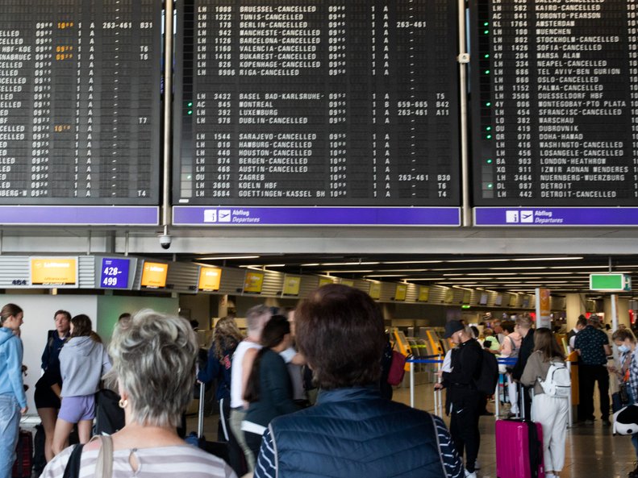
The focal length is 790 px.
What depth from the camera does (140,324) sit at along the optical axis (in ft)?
7.16

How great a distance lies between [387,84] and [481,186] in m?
1.43

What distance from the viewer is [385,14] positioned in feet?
27.0

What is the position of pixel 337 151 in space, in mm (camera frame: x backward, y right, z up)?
(-8153, 190, 903)

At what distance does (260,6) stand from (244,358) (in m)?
4.67

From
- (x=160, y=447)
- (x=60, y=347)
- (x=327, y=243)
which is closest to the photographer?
(x=160, y=447)

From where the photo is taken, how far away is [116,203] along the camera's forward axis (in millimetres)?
8142

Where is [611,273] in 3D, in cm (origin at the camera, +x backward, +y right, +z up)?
(-1305, 478, -57)

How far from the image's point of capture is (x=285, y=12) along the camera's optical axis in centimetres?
821

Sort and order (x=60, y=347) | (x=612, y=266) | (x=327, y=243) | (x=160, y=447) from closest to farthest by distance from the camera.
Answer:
(x=160, y=447), (x=60, y=347), (x=327, y=243), (x=612, y=266)

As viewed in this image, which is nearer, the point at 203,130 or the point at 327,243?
the point at 203,130

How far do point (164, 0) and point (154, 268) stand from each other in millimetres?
3849

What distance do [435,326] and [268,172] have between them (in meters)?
20.1

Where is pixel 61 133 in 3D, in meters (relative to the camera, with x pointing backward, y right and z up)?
(-8.18, -2.67, 1.10)

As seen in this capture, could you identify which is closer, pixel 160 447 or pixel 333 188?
pixel 160 447

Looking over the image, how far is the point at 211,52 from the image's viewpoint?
27.1ft

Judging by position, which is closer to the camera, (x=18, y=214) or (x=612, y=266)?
(x=18, y=214)

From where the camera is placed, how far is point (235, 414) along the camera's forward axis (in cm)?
526

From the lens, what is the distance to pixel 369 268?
16.0m

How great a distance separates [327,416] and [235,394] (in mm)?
3091

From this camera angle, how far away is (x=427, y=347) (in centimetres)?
2336

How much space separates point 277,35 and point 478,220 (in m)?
2.82

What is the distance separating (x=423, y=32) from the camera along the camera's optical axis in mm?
8248
